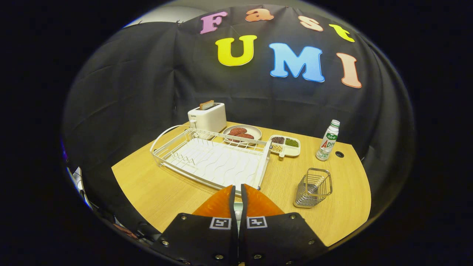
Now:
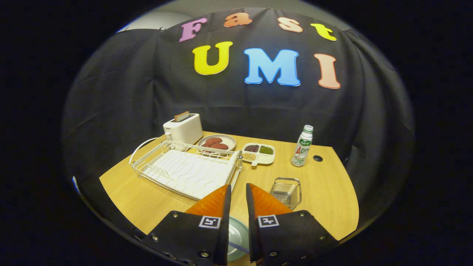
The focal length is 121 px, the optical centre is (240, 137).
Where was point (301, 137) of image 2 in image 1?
[328, 131]
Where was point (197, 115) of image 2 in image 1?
[222, 104]
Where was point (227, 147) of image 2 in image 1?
[253, 138]
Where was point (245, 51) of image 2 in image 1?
[270, 45]
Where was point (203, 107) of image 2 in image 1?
[227, 98]
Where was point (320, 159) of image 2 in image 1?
[342, 155]
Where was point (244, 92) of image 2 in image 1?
[269, 85]
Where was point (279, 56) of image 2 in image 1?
[303, 52]
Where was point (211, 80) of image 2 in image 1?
[236, 71]
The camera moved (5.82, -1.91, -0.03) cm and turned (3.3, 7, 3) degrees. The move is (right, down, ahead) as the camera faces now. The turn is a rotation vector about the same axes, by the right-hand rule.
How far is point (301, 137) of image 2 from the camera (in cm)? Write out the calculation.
In image 1: (328, 131)
Lens distortion: too large to triangulate
Depth ≈ 42.0 cm
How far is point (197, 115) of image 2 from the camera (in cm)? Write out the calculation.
In image 1: (222, 104)
Lens distortion: too large to triangulate
Depth ≈ 66.0 cm
